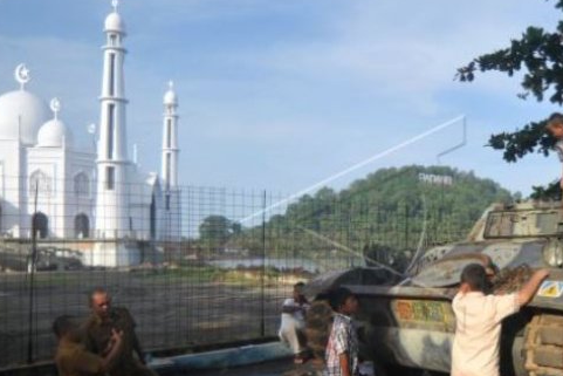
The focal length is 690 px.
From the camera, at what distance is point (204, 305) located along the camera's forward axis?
1469cm

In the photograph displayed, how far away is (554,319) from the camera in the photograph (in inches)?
191

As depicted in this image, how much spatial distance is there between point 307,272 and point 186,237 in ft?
8.67

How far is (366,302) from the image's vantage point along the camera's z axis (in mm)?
6309

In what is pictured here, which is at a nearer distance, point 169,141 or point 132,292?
point 132,292

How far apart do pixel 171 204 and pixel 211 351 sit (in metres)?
3.42

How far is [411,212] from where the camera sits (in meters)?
12.0

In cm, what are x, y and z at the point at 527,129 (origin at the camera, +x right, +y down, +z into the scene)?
(357, -86, 975)

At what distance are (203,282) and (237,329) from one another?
1067 mm

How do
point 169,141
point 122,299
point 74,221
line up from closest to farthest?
1. point 122,299
2. point 74,221
3. point 169,141

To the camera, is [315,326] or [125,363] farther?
[315,326]

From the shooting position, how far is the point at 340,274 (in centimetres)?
1090

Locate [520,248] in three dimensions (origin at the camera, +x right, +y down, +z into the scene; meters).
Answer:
(2.31, 0.59, 6.44)

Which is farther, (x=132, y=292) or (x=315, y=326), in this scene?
(x=132, y=292)

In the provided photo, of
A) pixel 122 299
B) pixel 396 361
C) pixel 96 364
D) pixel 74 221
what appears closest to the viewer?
pixel 96 364

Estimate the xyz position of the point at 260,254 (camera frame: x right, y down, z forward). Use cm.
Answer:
(-33, 107, 1106)

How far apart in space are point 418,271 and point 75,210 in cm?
3755

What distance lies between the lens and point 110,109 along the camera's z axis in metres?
45.6

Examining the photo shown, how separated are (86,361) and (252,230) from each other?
5.71 meters

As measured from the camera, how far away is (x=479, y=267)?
4418 millimetres

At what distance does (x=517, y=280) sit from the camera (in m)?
5.34

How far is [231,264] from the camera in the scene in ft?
38.1

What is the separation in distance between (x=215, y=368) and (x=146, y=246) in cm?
498
